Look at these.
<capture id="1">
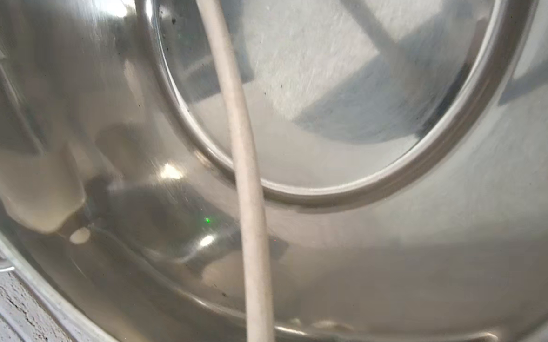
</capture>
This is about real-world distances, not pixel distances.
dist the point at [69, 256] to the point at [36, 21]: 116mm
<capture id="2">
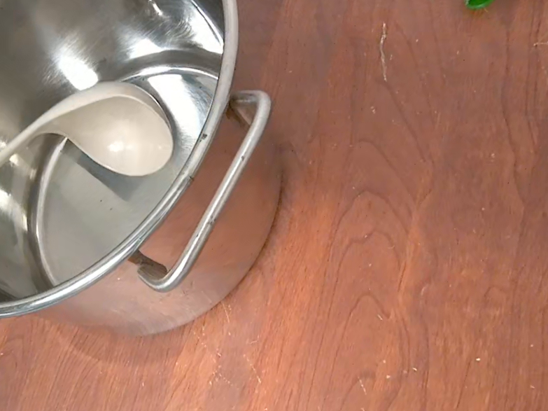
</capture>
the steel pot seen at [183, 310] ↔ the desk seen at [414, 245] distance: 174mm
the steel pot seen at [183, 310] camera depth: 344mm
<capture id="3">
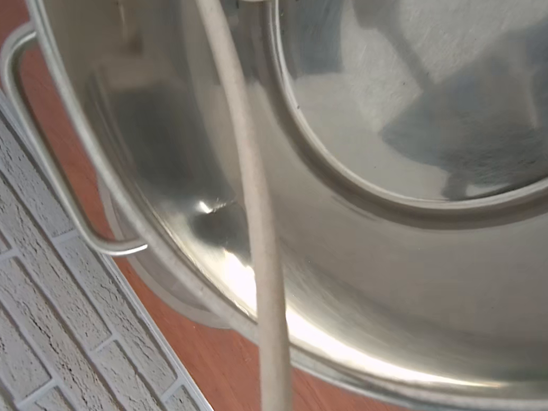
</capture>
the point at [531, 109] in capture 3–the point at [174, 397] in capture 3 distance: 540mm
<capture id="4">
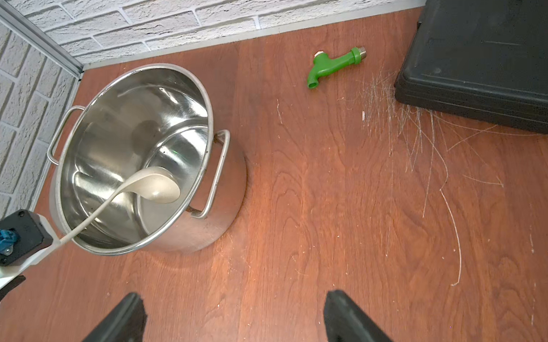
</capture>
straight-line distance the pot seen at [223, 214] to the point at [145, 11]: 498mm
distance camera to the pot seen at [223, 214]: 376mm
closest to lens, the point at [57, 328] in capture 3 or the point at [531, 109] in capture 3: The point at [531, 109] in capture 3
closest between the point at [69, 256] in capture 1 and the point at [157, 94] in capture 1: The point at [69, 256] in capture 1
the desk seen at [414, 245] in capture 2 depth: 364mm
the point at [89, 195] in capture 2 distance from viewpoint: 427mm
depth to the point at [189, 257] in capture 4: 419mm
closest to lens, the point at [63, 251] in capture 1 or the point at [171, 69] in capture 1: The point at [63, 251] in capture 1
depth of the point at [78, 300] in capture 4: 433mm
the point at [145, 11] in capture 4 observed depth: 534mm
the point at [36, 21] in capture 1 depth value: 166mm
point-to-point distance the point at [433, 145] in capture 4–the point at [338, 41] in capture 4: 249mm
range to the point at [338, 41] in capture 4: 503mm
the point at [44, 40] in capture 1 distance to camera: 169mm
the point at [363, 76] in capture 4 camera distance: 467mm
